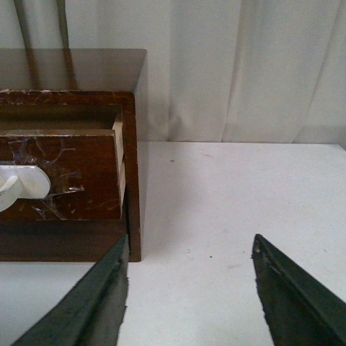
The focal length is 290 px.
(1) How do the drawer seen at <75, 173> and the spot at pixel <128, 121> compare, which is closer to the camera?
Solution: the drawer seen at <75, 173>
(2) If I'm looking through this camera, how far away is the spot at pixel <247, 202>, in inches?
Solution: 18.9 inches
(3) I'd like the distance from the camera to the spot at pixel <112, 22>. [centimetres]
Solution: 50.1 centimetres
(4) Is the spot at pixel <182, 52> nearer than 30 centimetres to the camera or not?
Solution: nope
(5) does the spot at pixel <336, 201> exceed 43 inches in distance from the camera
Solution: nope
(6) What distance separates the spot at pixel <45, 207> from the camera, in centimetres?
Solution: 23.3 centimetres
